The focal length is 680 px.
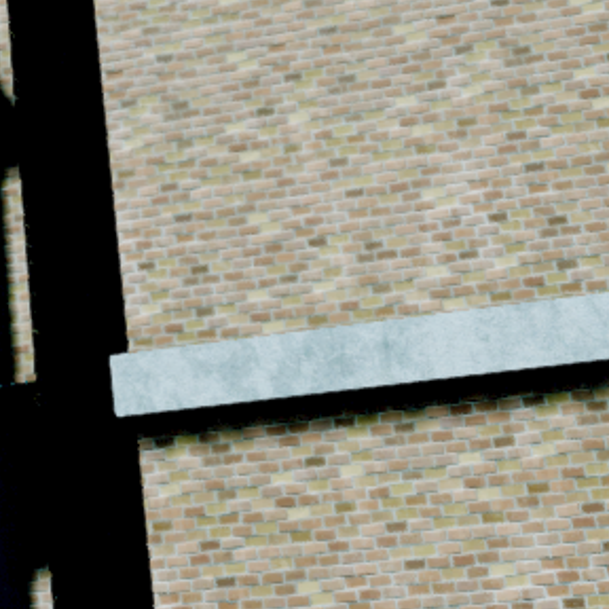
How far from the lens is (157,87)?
451 cm

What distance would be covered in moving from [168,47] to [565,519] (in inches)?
155

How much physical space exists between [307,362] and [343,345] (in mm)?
248

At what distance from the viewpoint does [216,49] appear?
4.52 m

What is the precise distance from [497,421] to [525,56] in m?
2.37

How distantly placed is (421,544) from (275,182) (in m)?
2.42

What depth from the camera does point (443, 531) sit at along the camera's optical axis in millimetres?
4413

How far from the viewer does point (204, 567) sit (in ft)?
14.4

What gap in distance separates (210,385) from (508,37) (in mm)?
3031

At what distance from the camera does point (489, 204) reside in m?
4.50

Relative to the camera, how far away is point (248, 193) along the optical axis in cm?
448

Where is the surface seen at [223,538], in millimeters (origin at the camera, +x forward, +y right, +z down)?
(4393, -538, 1436)

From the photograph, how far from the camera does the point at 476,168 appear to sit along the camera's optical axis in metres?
4.51

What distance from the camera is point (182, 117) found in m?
4.50

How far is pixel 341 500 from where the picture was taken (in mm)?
4415

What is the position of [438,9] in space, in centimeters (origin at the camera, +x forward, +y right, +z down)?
(456, 90, -202)

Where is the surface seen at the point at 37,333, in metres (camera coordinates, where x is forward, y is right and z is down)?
(4.77, -1.96, 0.20)

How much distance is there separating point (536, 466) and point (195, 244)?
8.22 ft
